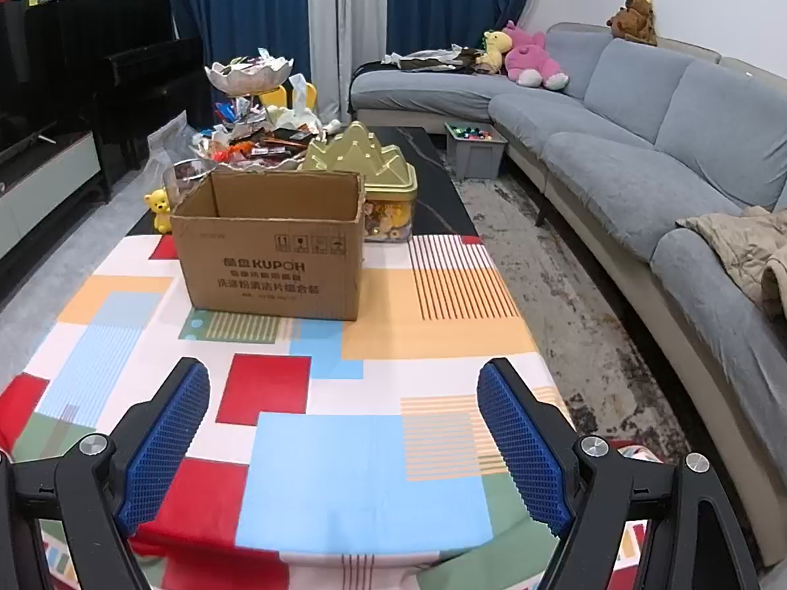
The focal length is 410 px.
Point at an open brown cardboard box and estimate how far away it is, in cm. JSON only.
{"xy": [276, 250], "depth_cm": 46.6}
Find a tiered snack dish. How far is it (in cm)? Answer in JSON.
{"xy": [249, 75], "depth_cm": 74.9}
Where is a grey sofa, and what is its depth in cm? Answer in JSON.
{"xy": [667, 164], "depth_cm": 104.4}
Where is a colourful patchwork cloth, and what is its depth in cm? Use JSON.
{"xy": [338, 427], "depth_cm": 38.2}
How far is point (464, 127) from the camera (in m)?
1.997
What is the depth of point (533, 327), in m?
1.032
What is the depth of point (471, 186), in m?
1.825
